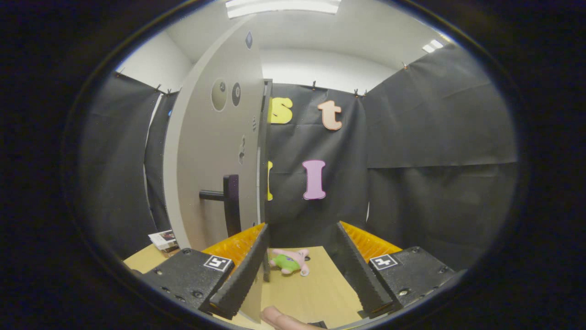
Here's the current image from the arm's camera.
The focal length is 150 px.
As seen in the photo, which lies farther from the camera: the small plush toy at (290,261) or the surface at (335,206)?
The surface at (335,206) is deeper.
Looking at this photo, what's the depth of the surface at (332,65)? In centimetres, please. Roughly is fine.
Its depth is about 116 centimetres.
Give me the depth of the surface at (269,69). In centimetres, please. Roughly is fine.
112 centimetres, roughly.
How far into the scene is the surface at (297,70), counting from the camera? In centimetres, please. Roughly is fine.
It's 113 centimetres away.
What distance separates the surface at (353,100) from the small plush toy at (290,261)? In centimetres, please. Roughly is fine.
Roughly 136 centimetres.
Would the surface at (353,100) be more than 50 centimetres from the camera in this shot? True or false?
true
